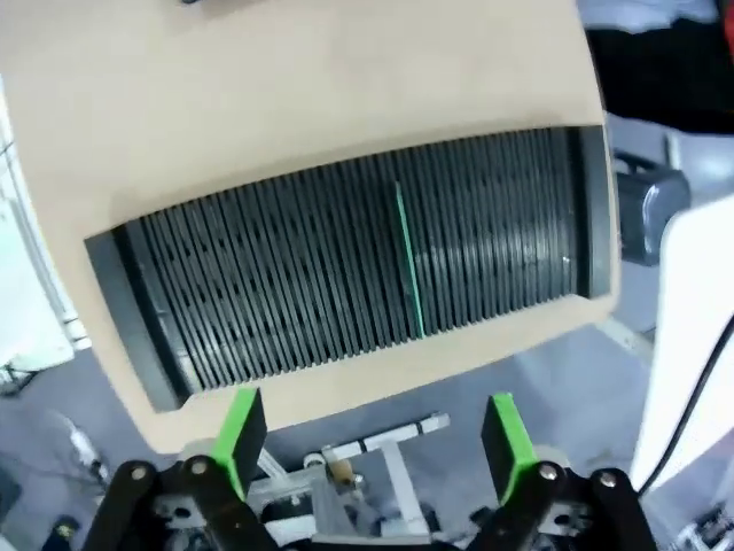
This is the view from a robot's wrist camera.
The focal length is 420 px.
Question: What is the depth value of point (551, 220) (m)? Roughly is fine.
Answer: 0.37 meters.

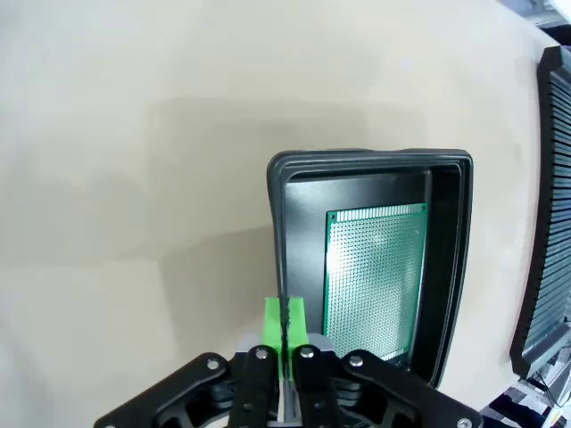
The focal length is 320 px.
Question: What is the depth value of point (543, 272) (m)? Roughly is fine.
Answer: 0.34 meters.

